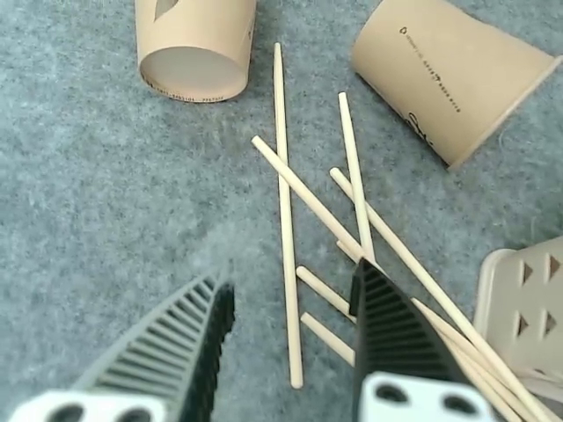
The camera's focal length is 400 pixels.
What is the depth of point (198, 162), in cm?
20.9
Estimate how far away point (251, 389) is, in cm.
17.9
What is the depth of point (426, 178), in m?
0.223
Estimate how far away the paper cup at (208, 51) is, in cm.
18.6
